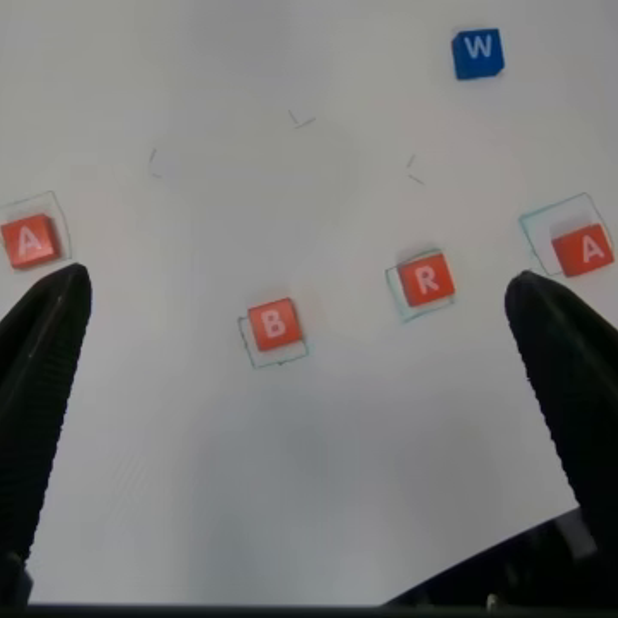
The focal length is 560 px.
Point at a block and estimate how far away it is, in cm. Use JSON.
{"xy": [582, 249], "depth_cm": 38.3}
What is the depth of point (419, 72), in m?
0.401
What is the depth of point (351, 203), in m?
0.392
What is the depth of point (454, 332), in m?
0.390
